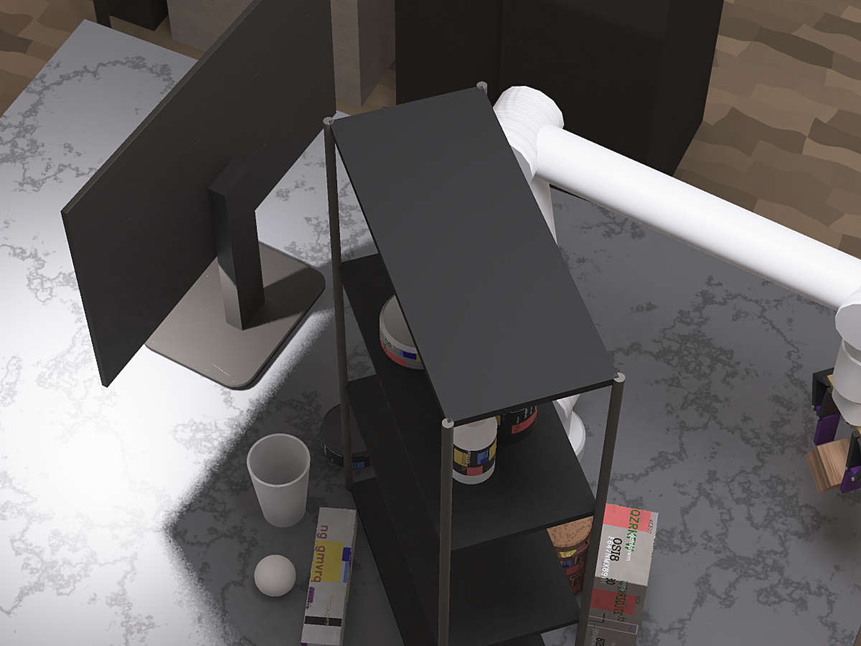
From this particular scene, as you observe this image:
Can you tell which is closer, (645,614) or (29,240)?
(645,614)

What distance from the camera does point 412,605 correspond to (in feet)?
7.22

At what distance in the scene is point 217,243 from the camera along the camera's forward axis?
7.597 ft

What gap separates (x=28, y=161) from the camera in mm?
2635

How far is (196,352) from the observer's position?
95.32 inches

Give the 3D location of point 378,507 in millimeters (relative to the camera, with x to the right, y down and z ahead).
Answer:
(-64, 227, 2282)

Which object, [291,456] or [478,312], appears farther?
[291,456]

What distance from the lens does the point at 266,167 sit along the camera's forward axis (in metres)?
2.37

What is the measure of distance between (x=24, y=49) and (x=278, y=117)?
192.2cm

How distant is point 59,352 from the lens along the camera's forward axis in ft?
7.98

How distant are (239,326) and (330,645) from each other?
0.49 meters

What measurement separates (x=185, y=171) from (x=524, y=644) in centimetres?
68.1

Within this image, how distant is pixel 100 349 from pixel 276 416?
0.974 feet

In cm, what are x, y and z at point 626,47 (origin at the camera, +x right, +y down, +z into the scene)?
(35.4, -49.6, 334.5)

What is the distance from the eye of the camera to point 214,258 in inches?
91.99

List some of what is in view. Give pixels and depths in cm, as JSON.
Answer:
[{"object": "box", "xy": [330, 578], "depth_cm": 218.8}, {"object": "cup", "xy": [280, 469], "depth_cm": 226.9}]

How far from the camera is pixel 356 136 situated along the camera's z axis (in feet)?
5.80

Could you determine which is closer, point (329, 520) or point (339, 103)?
point (329, 520)
